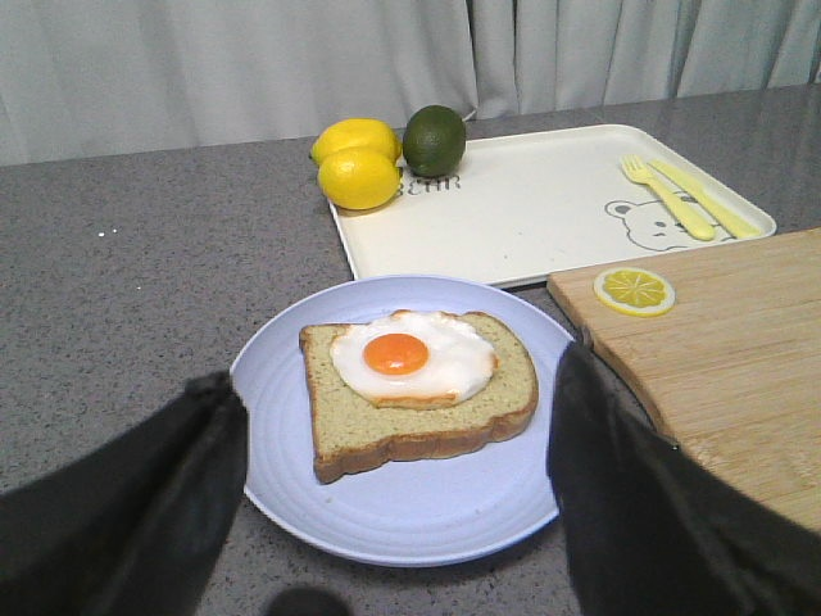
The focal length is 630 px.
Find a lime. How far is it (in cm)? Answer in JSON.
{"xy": [434, 135], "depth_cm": 62.7}
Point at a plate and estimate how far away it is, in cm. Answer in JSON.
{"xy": [426, 512], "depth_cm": 33.6}
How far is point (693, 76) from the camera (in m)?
0.858
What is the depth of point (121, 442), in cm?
8.3
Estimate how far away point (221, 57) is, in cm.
69.4
